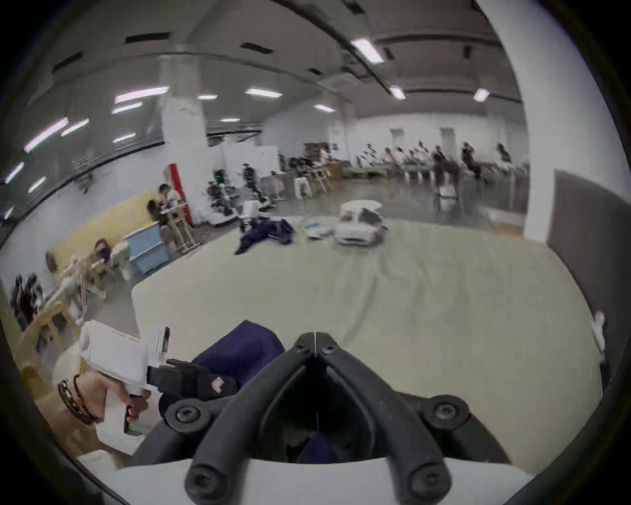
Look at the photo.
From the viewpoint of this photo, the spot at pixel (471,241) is 67 centimetres away.
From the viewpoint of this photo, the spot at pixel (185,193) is 338 centimetres away.
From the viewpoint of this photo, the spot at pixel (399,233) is 85 centimetres away.
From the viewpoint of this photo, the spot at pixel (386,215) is 289 centimetres away.
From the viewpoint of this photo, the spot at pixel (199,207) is 368 centimetres away.
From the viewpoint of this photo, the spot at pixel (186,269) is 82 centimetres away.
